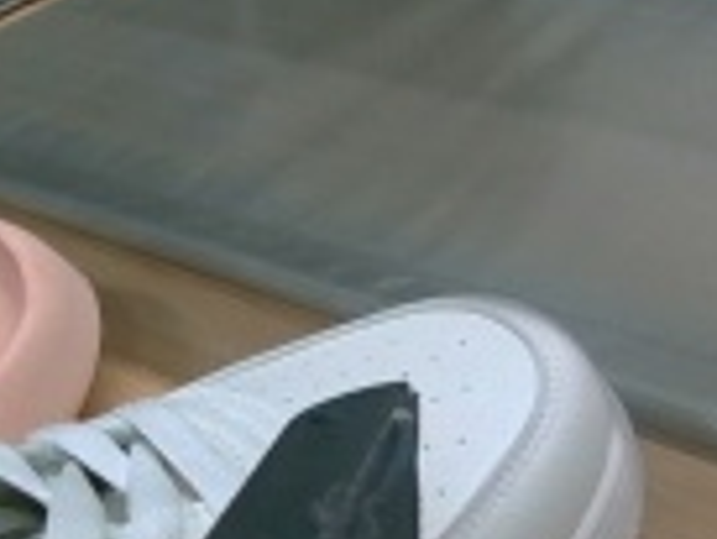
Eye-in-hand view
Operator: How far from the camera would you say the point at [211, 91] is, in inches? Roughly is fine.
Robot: 19 in.
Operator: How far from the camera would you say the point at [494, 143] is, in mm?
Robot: 414 mm.
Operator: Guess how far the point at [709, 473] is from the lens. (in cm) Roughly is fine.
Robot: 27 cm.
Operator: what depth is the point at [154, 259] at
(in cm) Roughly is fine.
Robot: 40 cm.
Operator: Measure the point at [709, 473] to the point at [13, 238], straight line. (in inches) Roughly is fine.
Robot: 8 in.
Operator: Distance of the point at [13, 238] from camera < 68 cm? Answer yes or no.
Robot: Yes.
